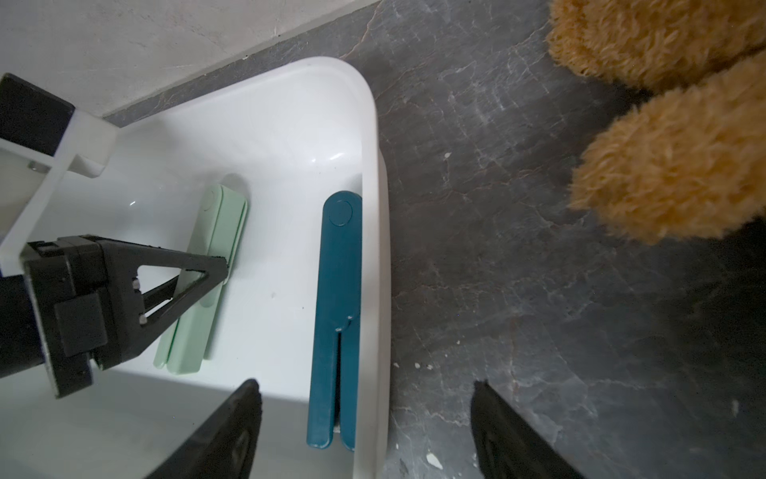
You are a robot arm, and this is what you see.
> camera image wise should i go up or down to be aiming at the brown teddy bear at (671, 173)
Up
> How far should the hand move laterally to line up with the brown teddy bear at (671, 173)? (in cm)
Right: 9.3 centimetres
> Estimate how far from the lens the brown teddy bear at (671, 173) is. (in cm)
8.3 centimetres
